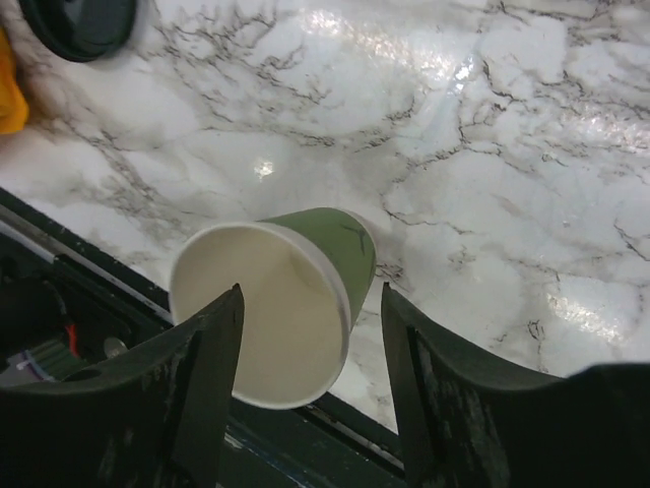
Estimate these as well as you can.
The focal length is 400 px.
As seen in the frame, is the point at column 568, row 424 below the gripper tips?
Yes.
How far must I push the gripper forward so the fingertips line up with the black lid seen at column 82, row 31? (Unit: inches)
The forward distance from the fingertips along the gripper's axis to the black lid seen at column 82, row 31 is 9.1 inches.
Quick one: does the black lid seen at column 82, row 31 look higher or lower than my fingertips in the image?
In the image, the black lid seen at column 82, row 31 appears higher than the fingertips.
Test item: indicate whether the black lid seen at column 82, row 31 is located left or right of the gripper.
Relative to my fingers, the black lid seen at column 82, row 31 is on my left.
